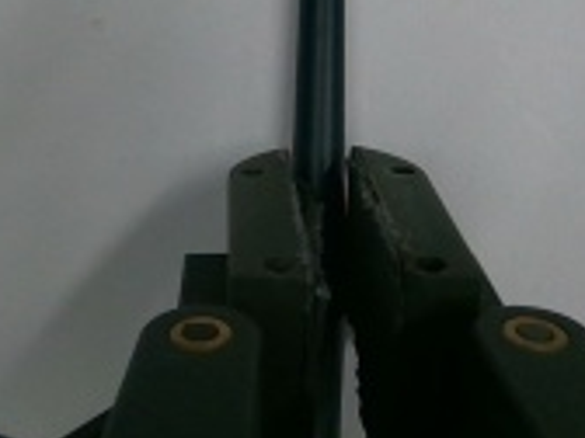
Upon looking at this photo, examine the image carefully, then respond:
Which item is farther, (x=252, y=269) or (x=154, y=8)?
(x=154, y=8)

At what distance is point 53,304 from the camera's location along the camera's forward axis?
0.11 metres

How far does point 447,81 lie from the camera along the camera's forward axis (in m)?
0.11

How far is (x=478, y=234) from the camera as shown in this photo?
11.4cm

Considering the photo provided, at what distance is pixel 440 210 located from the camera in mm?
85

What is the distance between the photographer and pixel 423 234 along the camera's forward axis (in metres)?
0.08

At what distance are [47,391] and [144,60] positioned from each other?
5.0 cm

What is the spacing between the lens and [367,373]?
83 millimetres

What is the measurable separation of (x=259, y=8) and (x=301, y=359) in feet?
0.19

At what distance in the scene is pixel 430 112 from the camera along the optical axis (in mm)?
114

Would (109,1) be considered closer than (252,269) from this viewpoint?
No

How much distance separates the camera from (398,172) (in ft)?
0.32

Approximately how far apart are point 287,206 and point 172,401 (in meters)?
0.03

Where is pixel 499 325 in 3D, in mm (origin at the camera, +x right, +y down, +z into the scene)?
(19, 10, 73)

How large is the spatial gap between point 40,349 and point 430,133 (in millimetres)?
65

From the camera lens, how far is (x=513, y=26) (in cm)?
11.5

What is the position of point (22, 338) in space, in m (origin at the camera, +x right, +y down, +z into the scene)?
(-0.039, 0.017, 0.109)

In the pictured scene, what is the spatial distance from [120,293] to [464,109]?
58 millimetres

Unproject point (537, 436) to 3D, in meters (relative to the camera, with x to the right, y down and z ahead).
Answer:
(0.018, 0.016, 0.059)

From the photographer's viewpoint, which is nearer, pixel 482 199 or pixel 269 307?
pixel 269 307
